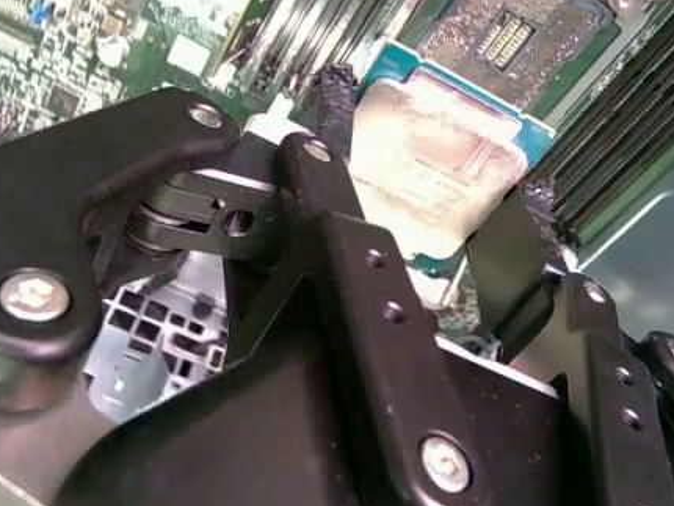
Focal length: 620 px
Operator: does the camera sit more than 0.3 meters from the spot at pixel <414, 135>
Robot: No.
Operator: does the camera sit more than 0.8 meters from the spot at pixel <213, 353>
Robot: No.
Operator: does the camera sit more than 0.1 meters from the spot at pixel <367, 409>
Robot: No.
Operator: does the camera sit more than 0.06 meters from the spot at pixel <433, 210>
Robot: Yes.
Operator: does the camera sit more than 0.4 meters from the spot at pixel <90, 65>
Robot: No.
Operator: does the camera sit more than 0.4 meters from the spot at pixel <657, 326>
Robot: No.
